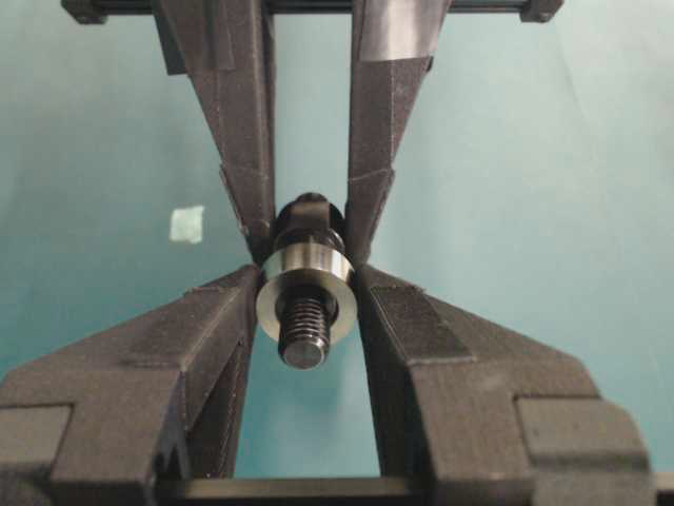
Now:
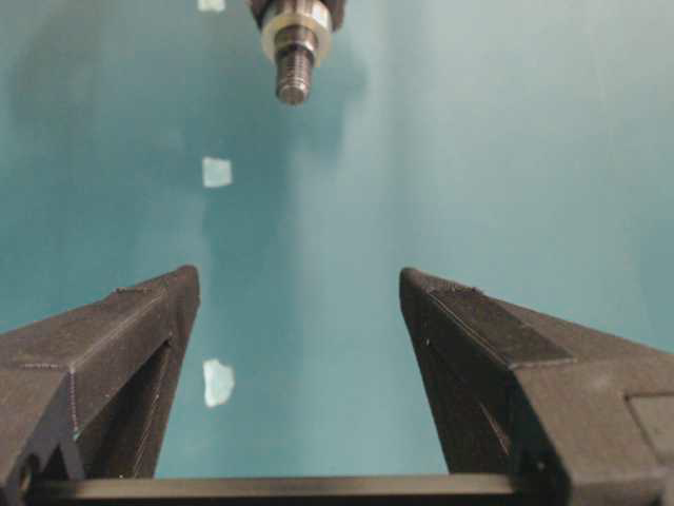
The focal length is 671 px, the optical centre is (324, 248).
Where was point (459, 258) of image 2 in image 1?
out of view
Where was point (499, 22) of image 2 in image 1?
[537, 271]
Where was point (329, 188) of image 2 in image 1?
hidden
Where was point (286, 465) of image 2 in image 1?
out of view
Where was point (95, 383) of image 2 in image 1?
on the gripper
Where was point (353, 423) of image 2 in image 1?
out of view
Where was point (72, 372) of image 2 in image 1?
on the gripper
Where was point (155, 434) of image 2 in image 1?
on the gripper
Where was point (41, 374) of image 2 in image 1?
on the gripper
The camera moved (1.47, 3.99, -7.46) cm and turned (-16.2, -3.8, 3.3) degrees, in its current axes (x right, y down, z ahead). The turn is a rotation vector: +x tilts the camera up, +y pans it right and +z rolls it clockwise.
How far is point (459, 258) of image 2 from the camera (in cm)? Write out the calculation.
In image 1: out of view, so can't triangulate
Depth by eye ≈ 29.1 cm
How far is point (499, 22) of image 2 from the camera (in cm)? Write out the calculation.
In image 1: (537, 271)
Lens distortion: small
With the camera's turn undone = (537, 271) rotated by (16.2, 3.8, -3.3) degrees = (591, 61)
Disparity in x = 591 - 499 = 92 px
Pixels from centre = 591 - 324 = 267 px
Depth = (focal length × move right - pixels from centre × move ahead) / disparity = (671 × 1.47 - 267 × (-7.46)) / 92 = (986.37 - (-1991.82)) / 92 = 2978.19 / 92 = 32.4 cm
